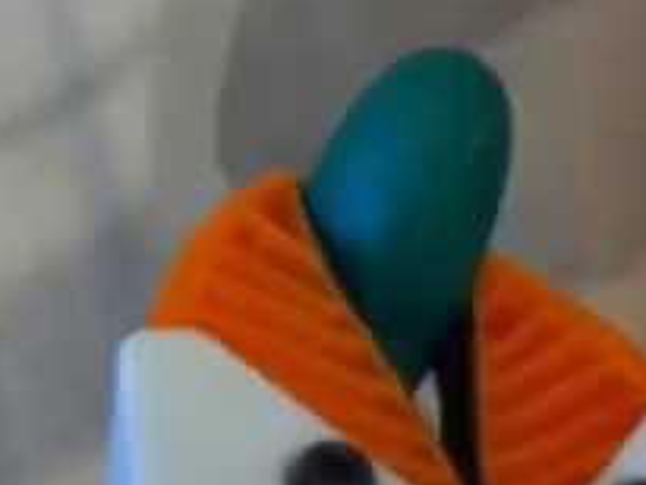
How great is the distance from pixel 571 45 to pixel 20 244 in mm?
126

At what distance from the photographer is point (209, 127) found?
247 millimetres

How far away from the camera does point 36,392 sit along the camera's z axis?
0.935ft

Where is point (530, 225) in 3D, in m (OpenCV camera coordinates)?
(0.044, -0.004, 0.267)

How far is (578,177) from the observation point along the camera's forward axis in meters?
0.261

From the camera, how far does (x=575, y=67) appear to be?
24.6cm

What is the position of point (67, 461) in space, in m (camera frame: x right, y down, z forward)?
(-0.067, 0.058, 0.298)

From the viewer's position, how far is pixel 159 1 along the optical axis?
0.756 ft

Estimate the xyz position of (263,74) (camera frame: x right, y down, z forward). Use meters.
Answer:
(-0.013, -0.035, 0.241)

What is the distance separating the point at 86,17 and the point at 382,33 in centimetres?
6.0

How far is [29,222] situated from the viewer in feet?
0.844

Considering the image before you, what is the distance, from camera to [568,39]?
24.3 centimetres

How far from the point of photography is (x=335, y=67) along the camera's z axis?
0.242m

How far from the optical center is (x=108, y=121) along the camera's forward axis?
24.5cm
